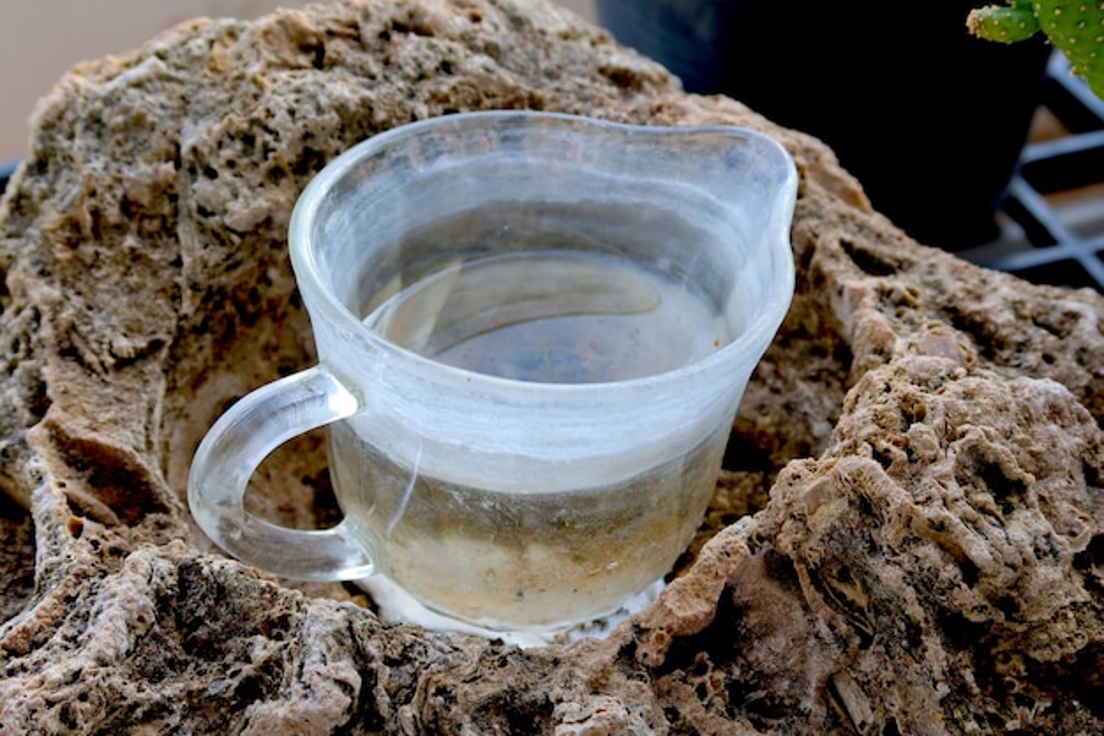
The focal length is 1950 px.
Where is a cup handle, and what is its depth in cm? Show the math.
Pixel: (244, 461)
Edges: (265, 385), (283, 576)
Size in the image = √((283 − 265)² + (576 − 385)²) = 192 px
Real size ≈ 3.2 cm
Distance from the camera = focal length × real size ÷ size in the image = 1950 × 3.2 ÷ 192 = 32.5 cm
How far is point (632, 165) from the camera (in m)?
0.39
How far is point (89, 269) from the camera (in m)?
0.38
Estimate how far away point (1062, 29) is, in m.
0.35
